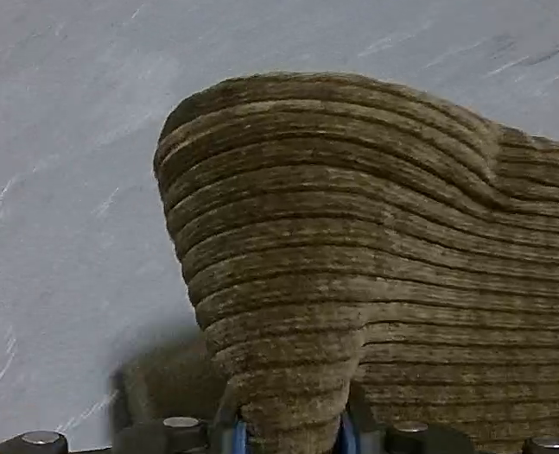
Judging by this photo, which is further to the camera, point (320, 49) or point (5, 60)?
point (320, 49)

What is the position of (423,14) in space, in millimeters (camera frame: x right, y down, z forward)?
(121, -180, 516)

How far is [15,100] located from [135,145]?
7.8 centimetres

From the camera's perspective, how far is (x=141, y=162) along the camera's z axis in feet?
1.13

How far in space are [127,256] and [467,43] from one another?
34.9 cm

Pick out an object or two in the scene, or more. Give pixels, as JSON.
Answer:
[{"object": "olive-brown corduroy pants", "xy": [454, 267]}]

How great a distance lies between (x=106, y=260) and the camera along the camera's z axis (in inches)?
11.92

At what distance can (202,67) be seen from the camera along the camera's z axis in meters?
0.40

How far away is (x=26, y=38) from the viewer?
0.38 metres

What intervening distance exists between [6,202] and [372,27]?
12.14 inches

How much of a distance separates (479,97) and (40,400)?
14.62 inches

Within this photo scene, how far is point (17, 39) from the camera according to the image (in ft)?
1.23

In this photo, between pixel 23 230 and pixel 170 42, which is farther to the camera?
pixel 170 42

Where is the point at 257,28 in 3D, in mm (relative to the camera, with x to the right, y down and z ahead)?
(-16, -140, 441)

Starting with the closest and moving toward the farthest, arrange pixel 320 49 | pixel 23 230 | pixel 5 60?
pixel 23 230 < pixel 5 60 < pixel 320 49

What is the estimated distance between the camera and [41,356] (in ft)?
0.88

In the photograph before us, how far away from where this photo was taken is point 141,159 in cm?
34.4

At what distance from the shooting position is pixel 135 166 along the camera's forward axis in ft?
1.12
